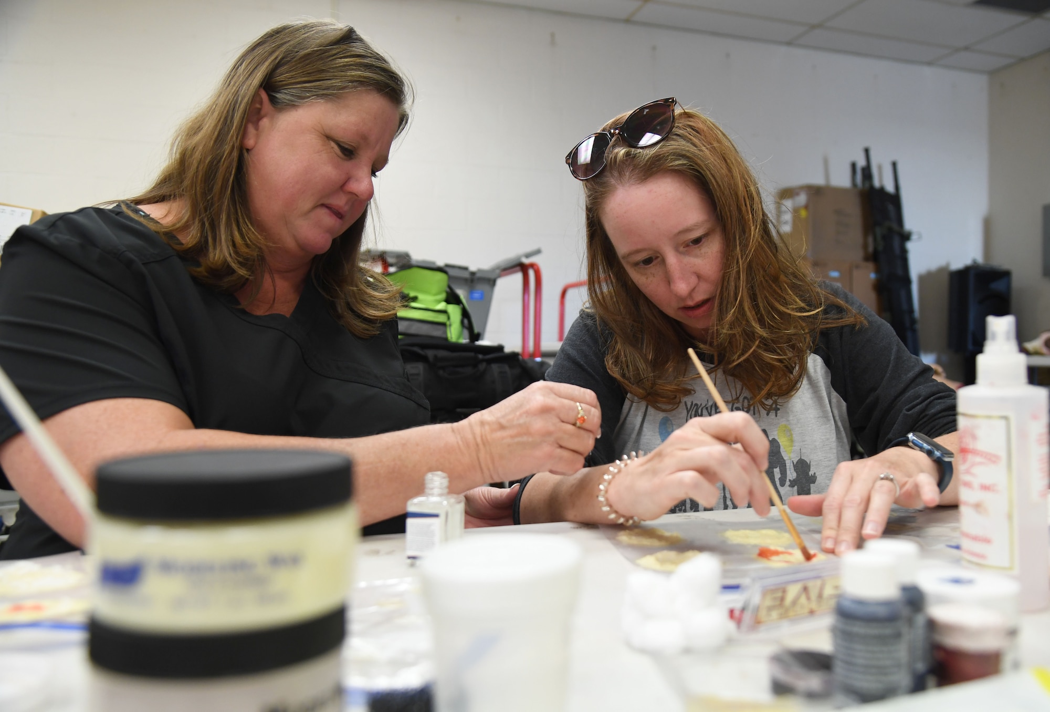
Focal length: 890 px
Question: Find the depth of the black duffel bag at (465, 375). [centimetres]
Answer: About 183.8 centimetres

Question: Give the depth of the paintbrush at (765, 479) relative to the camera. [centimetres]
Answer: About 66.4 centimetres

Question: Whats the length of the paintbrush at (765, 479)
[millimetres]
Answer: About 182 millimetres

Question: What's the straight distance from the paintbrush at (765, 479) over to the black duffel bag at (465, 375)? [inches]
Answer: About 47.8 inches

